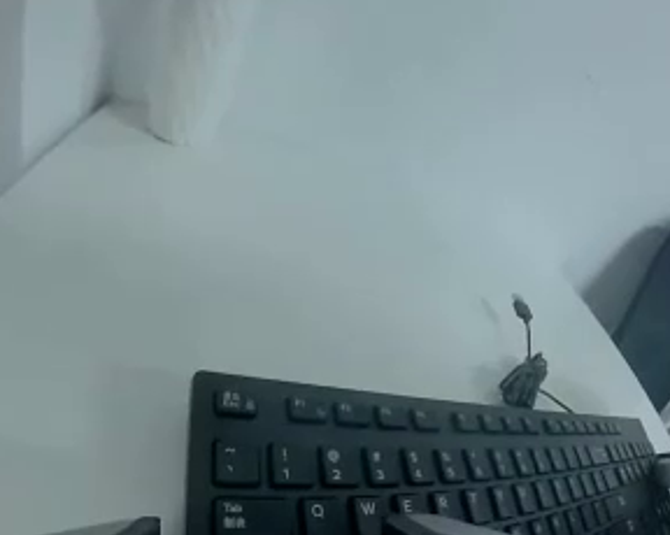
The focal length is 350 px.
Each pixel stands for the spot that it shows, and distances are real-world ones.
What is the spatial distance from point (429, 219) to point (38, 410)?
1.416 feet

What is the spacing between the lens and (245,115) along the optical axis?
1.332ft

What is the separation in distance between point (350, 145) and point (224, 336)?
359mm

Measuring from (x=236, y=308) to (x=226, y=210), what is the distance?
0.332ft

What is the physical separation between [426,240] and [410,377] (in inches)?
8.36

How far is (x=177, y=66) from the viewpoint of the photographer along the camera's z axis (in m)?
0.28

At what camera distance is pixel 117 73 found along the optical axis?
33.8 cm

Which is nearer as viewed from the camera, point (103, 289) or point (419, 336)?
point (103, 289)

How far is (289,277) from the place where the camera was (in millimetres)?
224

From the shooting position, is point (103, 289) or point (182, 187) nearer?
point (103, 289)

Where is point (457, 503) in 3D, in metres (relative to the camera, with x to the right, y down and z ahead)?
(0.055, 0.096, 0.125)

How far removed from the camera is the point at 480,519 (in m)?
0.12

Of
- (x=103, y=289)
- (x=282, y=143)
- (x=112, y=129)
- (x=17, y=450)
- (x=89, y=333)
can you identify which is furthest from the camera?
(x=282, y=143)

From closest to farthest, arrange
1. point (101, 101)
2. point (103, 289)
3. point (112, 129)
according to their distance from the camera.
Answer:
point (103, 289)
point (112, 129)
point (101, 101)

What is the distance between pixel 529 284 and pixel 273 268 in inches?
15.30

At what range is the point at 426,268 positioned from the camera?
0.33 m

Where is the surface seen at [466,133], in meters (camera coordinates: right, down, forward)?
(0.179, -0.184, 0.477)

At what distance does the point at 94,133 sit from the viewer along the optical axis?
0.27 meters

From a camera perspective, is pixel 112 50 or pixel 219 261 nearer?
pixel 219 261

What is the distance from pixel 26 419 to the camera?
8.8cm

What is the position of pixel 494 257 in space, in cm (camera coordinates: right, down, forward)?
(21.3, -1.9, 46.8)

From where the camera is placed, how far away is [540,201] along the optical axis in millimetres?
568

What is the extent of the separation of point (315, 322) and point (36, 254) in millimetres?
159
